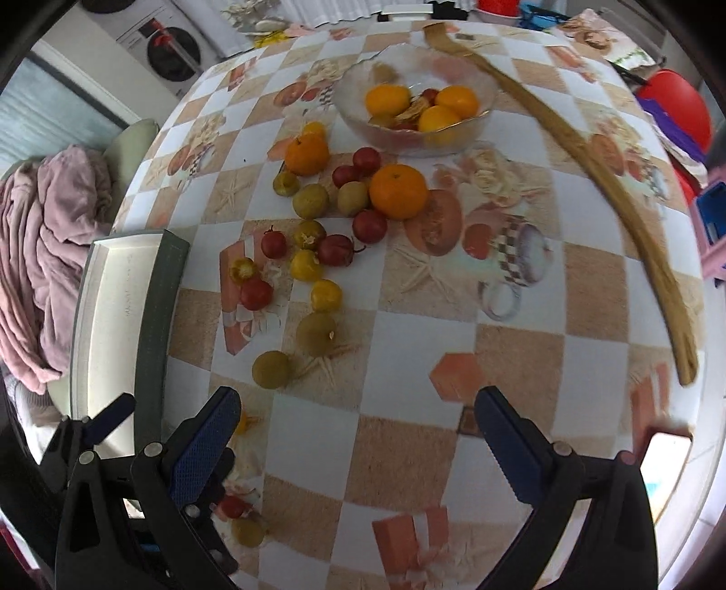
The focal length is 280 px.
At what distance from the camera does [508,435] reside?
76 mm

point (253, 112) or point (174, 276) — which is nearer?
point (174, 276)

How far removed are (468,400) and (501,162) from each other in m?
0.18

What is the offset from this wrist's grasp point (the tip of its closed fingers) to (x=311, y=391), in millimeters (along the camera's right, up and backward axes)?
(-31, -18, -51)

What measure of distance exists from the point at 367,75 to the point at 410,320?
0.21 m

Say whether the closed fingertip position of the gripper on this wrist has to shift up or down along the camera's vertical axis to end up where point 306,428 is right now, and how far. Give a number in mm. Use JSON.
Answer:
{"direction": "down", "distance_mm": 44}

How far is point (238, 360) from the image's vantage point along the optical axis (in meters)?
0.20

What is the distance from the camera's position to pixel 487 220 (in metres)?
0.17

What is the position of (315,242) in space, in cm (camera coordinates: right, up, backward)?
(-2.8, 4.6, -18.4)

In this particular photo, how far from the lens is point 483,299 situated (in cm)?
16.3

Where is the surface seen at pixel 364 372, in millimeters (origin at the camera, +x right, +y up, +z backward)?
(5, -40, -174)

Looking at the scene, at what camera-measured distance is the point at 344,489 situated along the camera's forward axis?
0.529 ft

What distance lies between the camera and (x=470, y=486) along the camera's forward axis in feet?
0.47

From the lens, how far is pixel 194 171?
26.9 cm

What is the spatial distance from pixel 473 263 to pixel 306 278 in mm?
112

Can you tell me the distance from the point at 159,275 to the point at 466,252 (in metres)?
0.25

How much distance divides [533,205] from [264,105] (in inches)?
12.42

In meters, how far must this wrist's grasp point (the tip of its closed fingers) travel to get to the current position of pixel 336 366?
0.05

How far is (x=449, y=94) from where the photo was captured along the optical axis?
16.1cm

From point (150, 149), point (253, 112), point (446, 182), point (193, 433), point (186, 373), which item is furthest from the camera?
point (150, 149)

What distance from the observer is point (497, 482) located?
13.8 cm

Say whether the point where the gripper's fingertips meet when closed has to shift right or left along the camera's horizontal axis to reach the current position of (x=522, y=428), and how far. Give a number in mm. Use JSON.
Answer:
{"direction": "right", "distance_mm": 53}

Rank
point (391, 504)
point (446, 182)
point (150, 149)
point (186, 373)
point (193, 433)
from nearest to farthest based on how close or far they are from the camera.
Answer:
1. point (193, 433)
2. point (391, 504)
3. point (446, 182)
4. point (186, 373)
5. point (150, 149)

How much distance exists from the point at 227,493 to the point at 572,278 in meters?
0.32

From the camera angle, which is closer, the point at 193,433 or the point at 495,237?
the point at 193,433

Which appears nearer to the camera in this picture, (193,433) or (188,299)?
(193,433)

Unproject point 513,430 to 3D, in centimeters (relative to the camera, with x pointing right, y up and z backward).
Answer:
(5.1, -3.9, -7.4)
